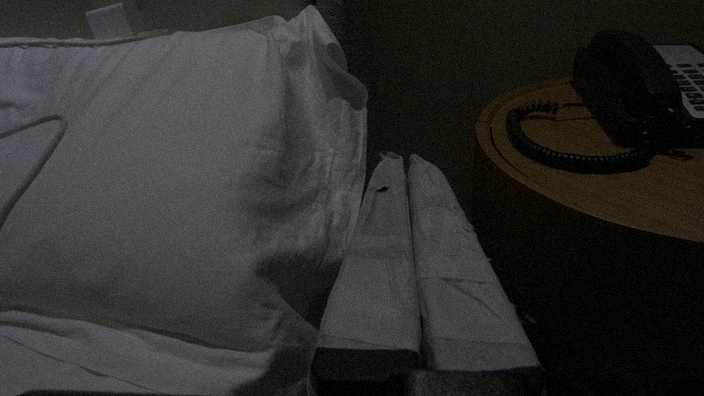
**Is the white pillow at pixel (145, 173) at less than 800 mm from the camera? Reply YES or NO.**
YES

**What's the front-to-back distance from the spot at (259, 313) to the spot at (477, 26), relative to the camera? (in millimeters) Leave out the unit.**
380

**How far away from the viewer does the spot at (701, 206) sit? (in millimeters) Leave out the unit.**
351

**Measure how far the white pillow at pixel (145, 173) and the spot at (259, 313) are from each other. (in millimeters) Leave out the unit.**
145

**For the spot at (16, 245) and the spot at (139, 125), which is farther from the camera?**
spot at (139, 125)

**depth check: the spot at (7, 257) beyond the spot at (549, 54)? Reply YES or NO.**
NO

